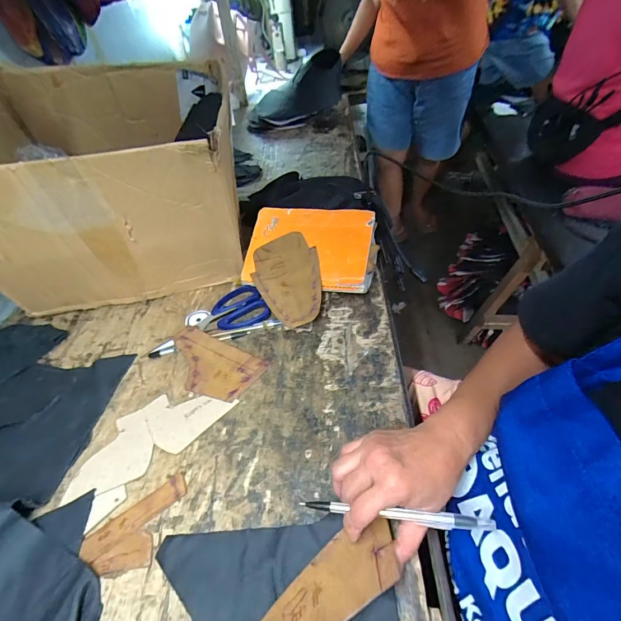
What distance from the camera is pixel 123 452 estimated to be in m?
0.383

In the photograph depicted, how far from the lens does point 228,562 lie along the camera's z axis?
301mm

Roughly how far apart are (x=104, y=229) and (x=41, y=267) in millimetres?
113

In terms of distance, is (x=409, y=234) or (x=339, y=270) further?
(x=409, y=234)

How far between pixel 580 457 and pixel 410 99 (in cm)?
137.5

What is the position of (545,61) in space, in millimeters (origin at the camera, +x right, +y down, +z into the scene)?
(1014, -1075, 1478)

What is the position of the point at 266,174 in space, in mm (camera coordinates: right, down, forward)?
(-107, -331, 835)

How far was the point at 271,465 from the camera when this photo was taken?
35.7cm

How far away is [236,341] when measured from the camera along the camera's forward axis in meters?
0.482

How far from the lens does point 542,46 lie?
4.654 feet

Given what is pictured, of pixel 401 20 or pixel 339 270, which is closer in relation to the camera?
pixel 339 270

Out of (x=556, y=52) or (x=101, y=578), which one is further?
(x=556, y=52)

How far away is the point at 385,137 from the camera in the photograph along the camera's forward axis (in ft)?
4.482

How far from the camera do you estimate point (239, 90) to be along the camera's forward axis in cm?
118.1

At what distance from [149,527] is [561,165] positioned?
49.76 inches

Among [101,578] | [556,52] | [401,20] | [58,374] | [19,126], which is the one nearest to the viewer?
[101,578]

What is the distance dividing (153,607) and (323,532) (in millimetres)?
155

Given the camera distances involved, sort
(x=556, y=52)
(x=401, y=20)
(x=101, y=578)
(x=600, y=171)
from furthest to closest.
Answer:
(x=556, y=52) → (x=401, y=20) → (x=600, y=171) → (x=101, y=578)

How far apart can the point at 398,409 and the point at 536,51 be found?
181.0 centimetres

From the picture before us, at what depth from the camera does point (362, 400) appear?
39.8 centimetres

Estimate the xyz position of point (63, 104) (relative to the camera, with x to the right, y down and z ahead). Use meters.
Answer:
(-0.426, -0.355, 0.599)

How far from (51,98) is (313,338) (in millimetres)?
607

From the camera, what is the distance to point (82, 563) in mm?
309
